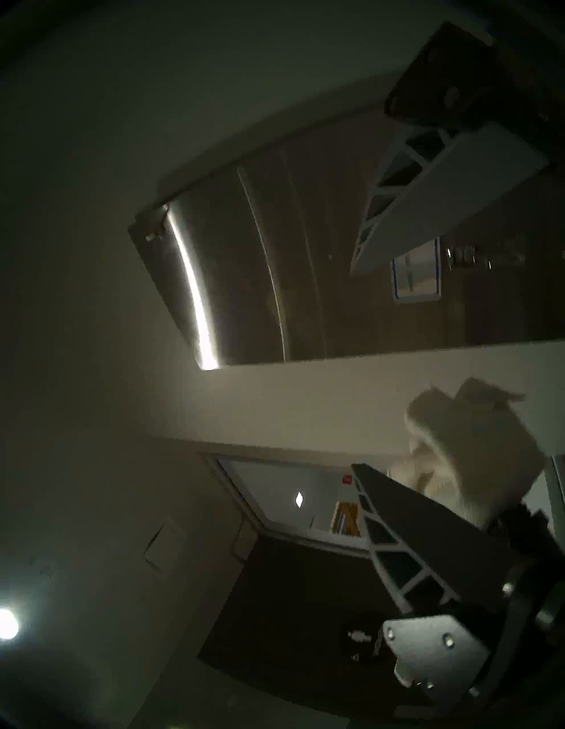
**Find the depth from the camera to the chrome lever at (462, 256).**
The chrome lever at (462, 256) sits about 294 millimetres away.

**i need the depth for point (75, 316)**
It's 775 millimetres away.

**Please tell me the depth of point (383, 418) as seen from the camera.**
543 millimetres.

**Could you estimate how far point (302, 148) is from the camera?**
291 millimetres, roughly.

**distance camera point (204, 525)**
1850 millimetres.

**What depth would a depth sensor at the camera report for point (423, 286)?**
It's roughly 332 millimetres from the lens.

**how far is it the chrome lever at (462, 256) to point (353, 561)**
About 1875 millimetres.

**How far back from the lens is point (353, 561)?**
I'd say 1595 millimetres.

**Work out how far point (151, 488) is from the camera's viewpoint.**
About 1555 millimetres.

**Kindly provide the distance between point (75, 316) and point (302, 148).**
The distance is about 817 millimetres.

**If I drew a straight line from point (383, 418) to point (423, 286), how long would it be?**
It's about 293 millimetres.

